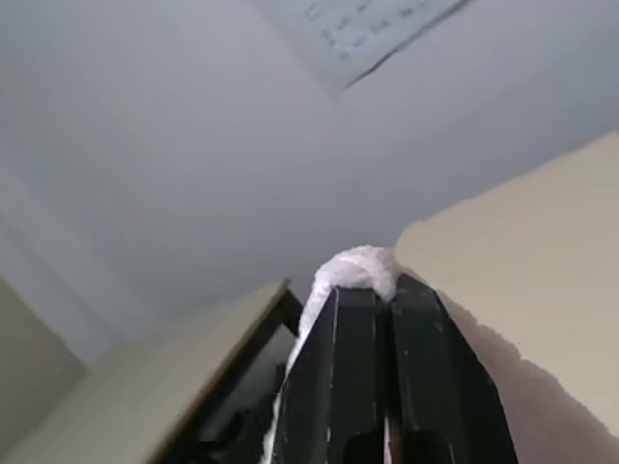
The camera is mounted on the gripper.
- Do you think the point at (285, 285) or the point at (126, 222) is closer to the camera?
- Should be the point at (285, 285).
- Do you think the point at (248, 211) or the point at (392, 155) is closer to the camera?
- Should be the point at (392, 155).
- Do you think the point at (574, 237) or the point at (361, 179) is closer to the camera?
- Should be the point at (574, 237).
- What's the as-the-crow-flies distance from the point at (285, 285) to the point at (120, 55)?
- My estimate is 0.8 metres.
- Along the viewing direction, how far away is the point at (120, 55)?
- Close to 1.6 metres.
- how far the point at (361, 179) from the point at (574, 237)
- Best guess: 0.8 metres.
